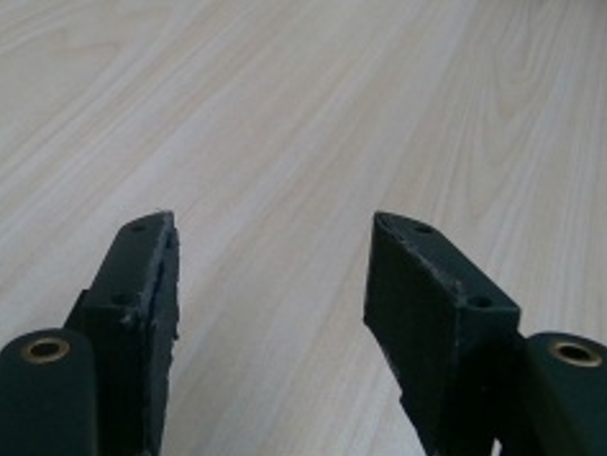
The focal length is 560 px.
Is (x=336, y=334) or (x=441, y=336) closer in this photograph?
(x=441, y=336)

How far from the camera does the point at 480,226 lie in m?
0.238

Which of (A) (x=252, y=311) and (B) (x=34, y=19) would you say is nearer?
(A) (x=252, y=311)

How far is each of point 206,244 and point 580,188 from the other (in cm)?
18.8

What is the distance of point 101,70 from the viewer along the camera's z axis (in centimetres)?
21.9

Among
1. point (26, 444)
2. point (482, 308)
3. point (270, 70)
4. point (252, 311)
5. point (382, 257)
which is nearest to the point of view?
point (26, 444)

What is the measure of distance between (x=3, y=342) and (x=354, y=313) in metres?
0.109

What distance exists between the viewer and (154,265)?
0.085 meters

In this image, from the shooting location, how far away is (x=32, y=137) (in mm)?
187

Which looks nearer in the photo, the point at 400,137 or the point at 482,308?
the point at 482,308

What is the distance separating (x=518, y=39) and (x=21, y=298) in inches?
12.69

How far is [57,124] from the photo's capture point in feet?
0.638

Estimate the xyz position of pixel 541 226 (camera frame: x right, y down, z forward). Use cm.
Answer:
(10.0, -0.1, 25.2)

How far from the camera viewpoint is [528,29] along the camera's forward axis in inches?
14.57

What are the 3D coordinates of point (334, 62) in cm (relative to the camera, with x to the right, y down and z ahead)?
(1.4, -8.1, 27.7)

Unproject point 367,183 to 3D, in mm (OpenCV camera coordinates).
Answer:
(25, -18, 232)

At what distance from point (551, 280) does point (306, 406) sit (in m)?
0.122

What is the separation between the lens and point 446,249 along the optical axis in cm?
9.3

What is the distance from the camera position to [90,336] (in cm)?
7.0

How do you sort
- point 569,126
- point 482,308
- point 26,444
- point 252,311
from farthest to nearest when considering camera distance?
point 569,126, point 252,311, point 482,308, point 26,444

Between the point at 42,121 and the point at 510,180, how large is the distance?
7.96 inches

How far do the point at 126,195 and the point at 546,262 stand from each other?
16.8cm

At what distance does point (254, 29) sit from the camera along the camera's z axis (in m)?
0.272
